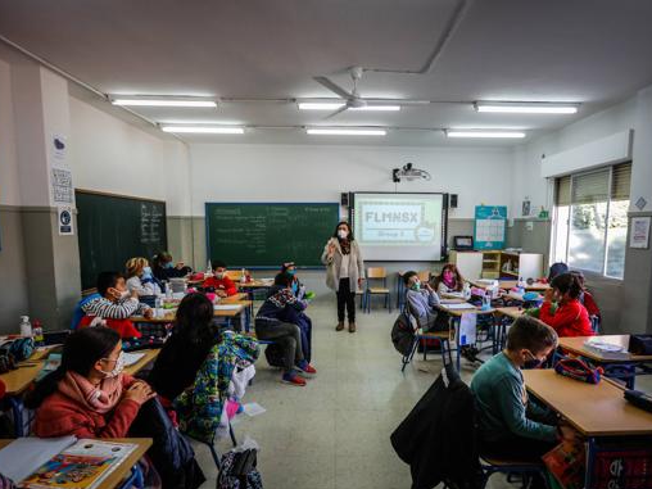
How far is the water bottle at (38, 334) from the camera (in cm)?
262.5
